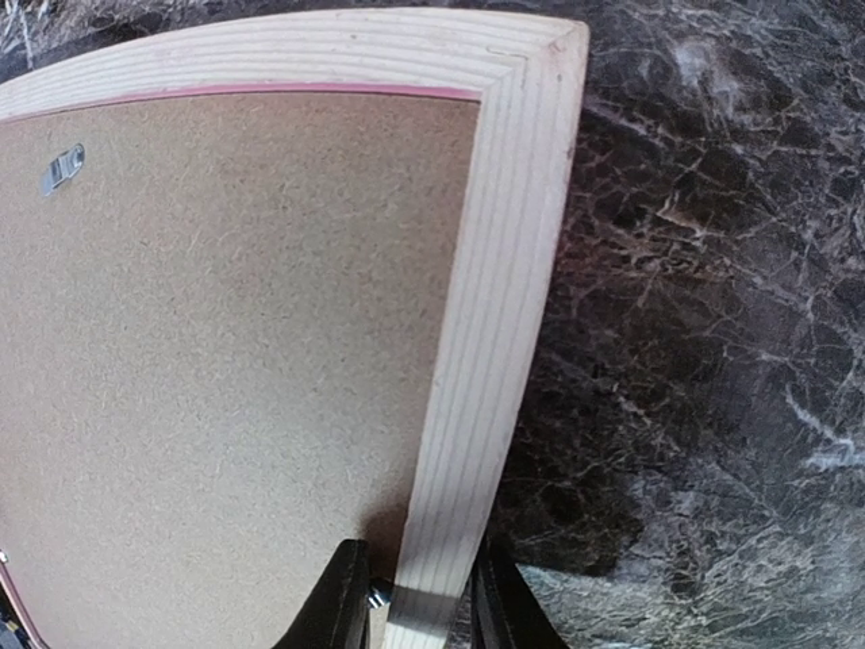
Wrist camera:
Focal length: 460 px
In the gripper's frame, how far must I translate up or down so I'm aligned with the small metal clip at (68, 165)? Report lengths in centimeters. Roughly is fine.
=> up 9cm
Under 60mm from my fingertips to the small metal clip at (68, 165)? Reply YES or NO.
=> NO
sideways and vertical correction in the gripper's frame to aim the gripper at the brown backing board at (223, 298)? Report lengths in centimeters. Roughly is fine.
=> left 4cm; up 5cm
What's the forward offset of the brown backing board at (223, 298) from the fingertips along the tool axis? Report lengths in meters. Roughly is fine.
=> about 0.03m
